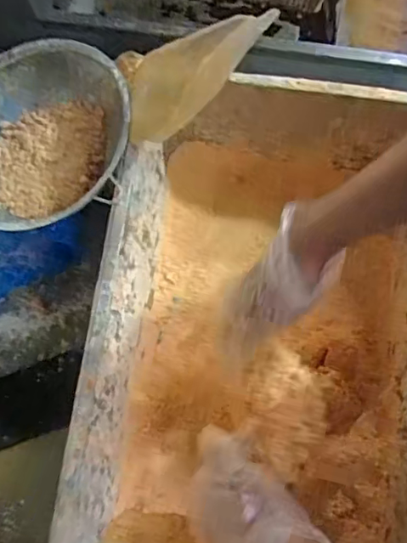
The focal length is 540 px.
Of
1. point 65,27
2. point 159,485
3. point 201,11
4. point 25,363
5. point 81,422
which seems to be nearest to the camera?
point 81,422

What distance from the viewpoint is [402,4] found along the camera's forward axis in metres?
0.78

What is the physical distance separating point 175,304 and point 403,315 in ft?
0.85

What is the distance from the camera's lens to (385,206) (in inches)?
17.86

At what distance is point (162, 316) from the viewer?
631 mm

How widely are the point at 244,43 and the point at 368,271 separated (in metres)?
0.30

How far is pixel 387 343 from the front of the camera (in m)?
0.59

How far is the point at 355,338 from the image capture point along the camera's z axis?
23.77 inches

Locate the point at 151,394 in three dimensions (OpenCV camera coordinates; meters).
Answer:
(-0.058, 0.139, 0.593)

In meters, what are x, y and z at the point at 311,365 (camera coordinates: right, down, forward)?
(0.118, 0.104, 0.572)

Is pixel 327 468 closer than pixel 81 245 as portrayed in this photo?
Yes

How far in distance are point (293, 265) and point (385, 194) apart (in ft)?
0.32

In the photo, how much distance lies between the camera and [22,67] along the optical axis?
2.080ft

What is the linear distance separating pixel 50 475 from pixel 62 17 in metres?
0.56

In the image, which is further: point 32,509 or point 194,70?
point 32,509

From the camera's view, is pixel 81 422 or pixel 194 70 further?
pixel 194 70

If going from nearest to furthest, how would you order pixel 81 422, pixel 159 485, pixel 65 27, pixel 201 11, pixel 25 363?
pixel 81 422, pixel 159 485, pixel 25 363, pixel 65 27, pixel 201 11

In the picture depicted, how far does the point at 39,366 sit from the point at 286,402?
0.995ft

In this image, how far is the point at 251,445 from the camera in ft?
1.65

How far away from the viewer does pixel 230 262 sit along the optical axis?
0.65m

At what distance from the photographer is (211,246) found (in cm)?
65.3

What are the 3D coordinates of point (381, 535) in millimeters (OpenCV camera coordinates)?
(178, 265, 504)

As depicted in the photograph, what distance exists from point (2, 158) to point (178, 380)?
31.5 cm
